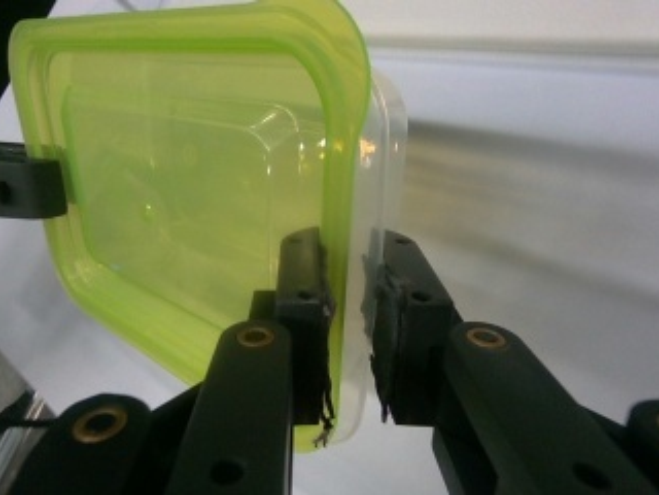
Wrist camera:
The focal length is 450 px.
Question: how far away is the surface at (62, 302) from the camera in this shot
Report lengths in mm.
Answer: 286 mm

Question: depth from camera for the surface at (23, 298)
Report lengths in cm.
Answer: 31.1 cm

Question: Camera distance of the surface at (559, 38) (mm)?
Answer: 175 mm

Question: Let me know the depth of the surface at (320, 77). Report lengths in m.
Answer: 0.083 m

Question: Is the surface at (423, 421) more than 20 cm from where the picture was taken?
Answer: nope

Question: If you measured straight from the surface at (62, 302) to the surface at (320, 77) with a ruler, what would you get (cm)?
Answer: 27.7 cm

